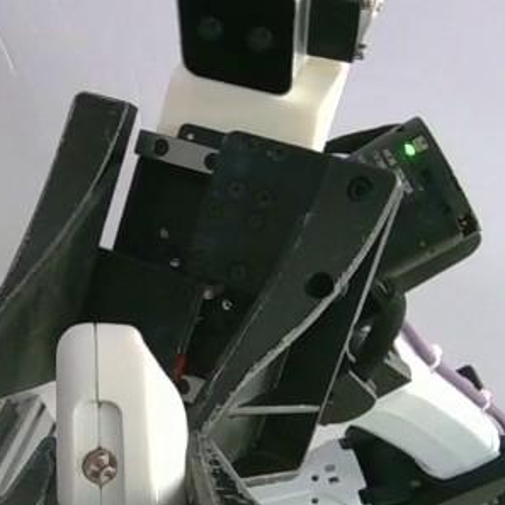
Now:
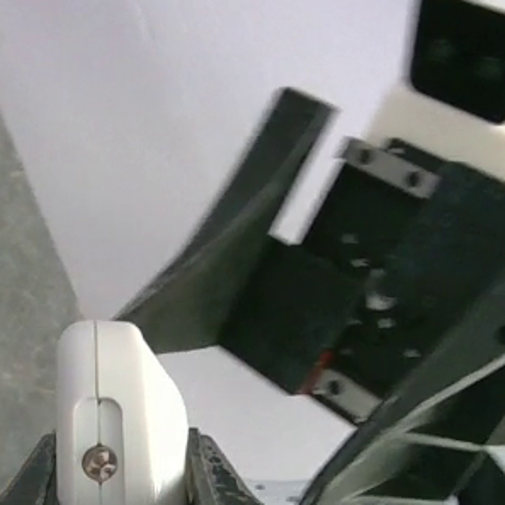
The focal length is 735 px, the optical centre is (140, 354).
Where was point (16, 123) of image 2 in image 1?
out of view
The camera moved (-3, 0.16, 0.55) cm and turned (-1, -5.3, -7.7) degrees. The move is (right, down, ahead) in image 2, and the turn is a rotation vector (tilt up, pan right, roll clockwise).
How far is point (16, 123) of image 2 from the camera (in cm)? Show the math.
In image 1: out of view, so can't triangulate
Estimated depth ≈ 80.8 cm
